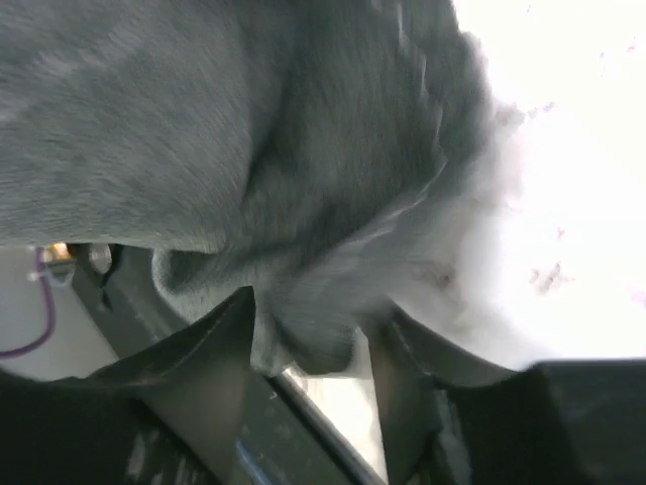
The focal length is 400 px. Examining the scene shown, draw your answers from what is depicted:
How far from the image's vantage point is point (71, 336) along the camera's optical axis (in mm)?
402

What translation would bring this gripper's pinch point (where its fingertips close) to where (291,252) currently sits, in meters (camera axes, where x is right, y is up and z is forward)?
(-0.008, 0.017, 0.016)

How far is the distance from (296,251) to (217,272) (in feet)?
0.11

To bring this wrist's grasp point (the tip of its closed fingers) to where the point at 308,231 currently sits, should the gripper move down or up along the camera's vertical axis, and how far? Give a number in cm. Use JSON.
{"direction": "up", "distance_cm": 2.5}

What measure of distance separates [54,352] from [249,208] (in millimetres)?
386

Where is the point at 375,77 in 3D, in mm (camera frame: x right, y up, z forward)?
(20, 67, 157)

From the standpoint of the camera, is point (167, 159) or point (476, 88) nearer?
point (167, 159)

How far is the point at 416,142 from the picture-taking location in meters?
0.16

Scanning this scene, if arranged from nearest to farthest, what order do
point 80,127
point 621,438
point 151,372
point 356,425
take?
point 621,438, point 151,372, point 80,127, point 356,425

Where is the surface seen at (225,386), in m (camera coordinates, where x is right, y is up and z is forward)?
(-0.025, -0.035, 0.097)

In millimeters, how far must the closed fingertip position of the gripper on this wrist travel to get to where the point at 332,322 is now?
14

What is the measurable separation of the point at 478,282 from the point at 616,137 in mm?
72

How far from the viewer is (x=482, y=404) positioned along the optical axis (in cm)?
4.2

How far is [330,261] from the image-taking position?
0.16 metres

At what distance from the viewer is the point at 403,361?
3.20 inches

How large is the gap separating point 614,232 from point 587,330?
3.8 centimetres

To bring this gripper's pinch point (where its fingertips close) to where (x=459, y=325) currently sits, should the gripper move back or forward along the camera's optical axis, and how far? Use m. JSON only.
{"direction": "forward", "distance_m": 0.028}

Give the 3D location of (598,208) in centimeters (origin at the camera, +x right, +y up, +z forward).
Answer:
(9.9, 1.3, 14.2)

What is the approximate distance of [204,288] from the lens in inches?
6.36

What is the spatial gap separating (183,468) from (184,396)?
14 mm

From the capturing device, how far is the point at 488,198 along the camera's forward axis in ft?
0.53

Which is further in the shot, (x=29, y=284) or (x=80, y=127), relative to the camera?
(x=29, y=284)

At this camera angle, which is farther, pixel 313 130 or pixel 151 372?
pixel 313 130

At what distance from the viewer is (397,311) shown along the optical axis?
0.393 feet

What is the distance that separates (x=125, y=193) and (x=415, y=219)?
0.11 metres

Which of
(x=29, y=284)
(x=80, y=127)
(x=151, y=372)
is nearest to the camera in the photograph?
(x=151, y=372)

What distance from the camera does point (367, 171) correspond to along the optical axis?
0.16 m
